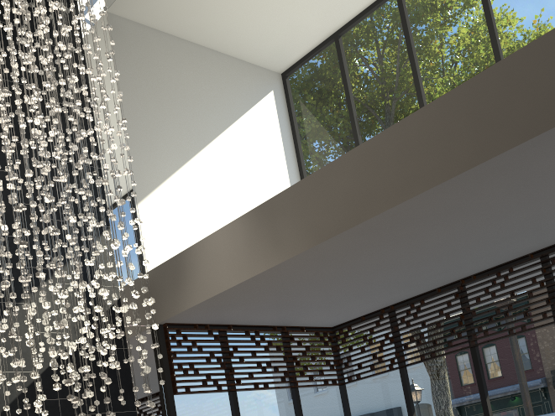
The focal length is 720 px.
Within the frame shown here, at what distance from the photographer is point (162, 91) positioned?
25.4ft

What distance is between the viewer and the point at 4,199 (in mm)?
6076

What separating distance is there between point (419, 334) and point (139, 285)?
275cm

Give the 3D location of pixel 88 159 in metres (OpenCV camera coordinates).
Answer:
(-1.42, -0.34, 5.73)

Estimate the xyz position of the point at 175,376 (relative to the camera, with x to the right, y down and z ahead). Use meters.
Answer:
(-0.92, 1.48, 6.32)

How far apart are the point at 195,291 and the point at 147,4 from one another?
306 cm

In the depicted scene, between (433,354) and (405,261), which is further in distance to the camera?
(433,354)

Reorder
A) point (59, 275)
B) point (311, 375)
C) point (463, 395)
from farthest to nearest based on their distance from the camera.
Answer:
1. point (311, 375)
2. point (463, 395)
3. point (59, 275)

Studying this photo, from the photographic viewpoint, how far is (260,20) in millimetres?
8183

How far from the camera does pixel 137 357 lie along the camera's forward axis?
6.27 metres

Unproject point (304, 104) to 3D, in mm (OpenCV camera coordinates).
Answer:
(315, -1150, 8850)

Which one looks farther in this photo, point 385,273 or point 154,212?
point 154,212

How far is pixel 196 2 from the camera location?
7.74 meters

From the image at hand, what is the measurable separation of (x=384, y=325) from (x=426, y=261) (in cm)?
168

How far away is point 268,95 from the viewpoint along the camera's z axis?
29.1 ft

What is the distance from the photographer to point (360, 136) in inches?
320

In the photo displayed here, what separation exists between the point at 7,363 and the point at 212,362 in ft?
6.14

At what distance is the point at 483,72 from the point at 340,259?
1796 mm

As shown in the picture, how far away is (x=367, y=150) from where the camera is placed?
4.91 meters

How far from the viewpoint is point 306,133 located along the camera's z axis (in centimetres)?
876

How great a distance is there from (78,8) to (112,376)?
3.51m

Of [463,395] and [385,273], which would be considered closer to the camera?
[385,273]

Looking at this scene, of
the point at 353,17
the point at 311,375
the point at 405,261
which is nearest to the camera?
the point at 405,261
